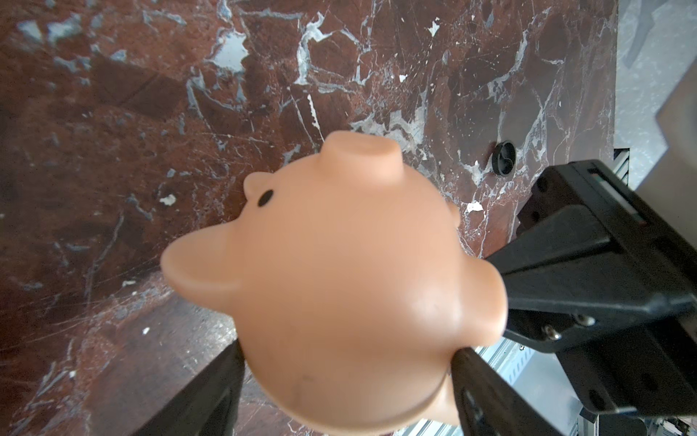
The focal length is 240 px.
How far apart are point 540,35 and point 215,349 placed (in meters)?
0.418

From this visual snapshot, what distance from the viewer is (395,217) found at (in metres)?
0.075

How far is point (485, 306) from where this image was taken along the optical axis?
8.0cm

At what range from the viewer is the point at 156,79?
0.114 meters

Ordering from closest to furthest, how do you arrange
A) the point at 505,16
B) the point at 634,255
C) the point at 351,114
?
the point at 634,255, the point at 351,114, the point at 505,16

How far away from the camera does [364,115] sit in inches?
6.84

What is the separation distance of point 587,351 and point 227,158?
0.677 feet

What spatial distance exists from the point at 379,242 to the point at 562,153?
1.356ft

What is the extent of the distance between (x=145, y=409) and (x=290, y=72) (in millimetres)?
193

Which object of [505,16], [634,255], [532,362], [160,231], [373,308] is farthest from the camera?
[532,362]

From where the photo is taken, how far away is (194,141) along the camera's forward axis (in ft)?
0.411

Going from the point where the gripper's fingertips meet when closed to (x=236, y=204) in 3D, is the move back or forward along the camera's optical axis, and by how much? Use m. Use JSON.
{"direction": "forward", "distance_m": 0.045}

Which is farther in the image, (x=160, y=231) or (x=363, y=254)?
(x=160, y=231)

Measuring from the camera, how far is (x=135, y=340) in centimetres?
12.5

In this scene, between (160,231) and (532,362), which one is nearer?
(160,231)

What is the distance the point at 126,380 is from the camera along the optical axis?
125 millimetres

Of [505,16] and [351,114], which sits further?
[505,16]

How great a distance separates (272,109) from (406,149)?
107 millimetres

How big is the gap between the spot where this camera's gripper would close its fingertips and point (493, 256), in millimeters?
77

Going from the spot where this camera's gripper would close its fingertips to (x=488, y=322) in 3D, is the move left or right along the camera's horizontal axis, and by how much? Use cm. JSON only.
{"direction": "right", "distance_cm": 4.6}

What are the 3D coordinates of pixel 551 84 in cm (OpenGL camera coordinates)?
(25.2, 15.3, -30.1)

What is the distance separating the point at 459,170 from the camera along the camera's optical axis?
0.236 metres

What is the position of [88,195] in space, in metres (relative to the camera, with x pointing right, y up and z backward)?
(-0.115, 0.009, -0.108)

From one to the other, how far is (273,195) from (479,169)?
236mm

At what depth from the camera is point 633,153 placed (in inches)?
19.56

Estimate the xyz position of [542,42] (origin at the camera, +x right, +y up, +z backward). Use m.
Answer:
(0.223, 0.187, -0.278)

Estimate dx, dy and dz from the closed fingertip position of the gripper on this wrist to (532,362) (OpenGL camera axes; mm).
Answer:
(295, -165, -292)
